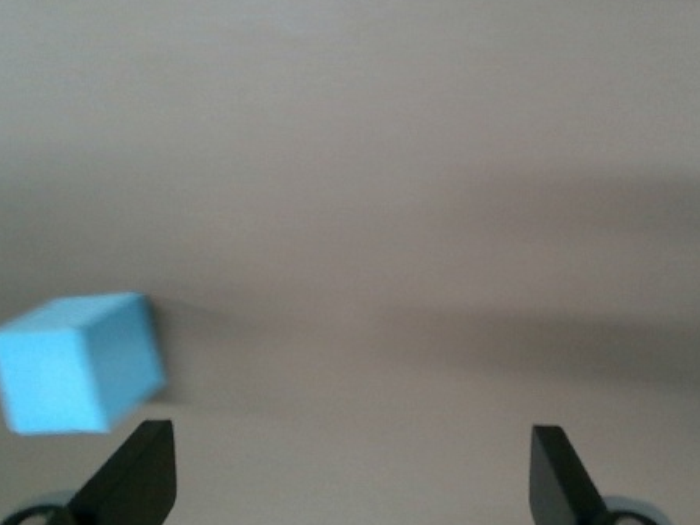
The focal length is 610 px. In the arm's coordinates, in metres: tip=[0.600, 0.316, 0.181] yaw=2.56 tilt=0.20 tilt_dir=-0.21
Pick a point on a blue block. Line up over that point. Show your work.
Blue block: pixel (75, 361)
Spot straight below the gripper: (434, 264)
Error right in the image ≈ -0.188 m
Error up in the image ≈ -0.046 m
Image right, in the arm's axes = (cos(yaw), sin(yaw)) = (cos(2.56), sin(2.56)) = (-0.836, 0.549)
Image up, in the arm's axes = (-sin(yaw), cos(yaw)) = (-0.549, -0.836)
Move = error right × image right + error up × image up = -0.188 × (-0.836, 0.549) + (-0.046) × (-0.549, -0.836) = (0.182, -0.065) m
Goal = tip + move = (0.600, 0.316) + (0.182, -0.065) = (0.782, 0.251) m
Distance to move = √(0.182² + (-0.065)²) = 0.193 m
Lined up already (within 0.02 m)? 0.193 ≥ 0.02, so no
